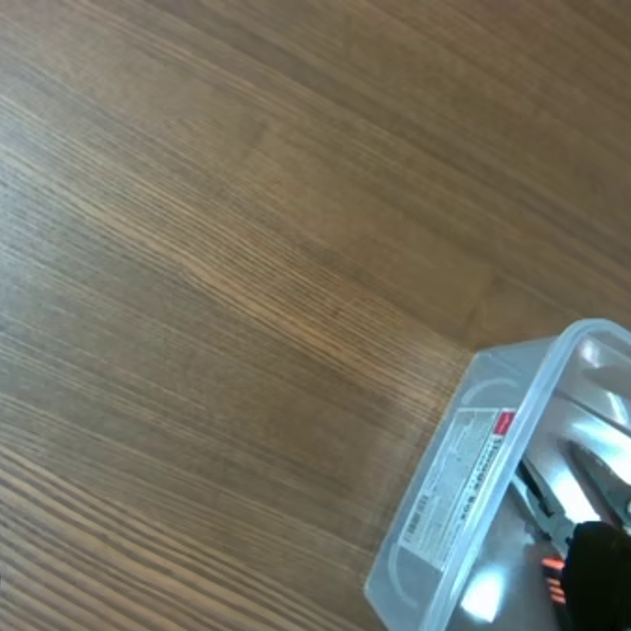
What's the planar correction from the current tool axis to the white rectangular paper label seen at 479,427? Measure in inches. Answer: Go 3.8 inches right and 3.9 inches down.
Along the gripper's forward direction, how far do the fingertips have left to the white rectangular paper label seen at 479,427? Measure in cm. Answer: About 17.6 centimeters along the axis.
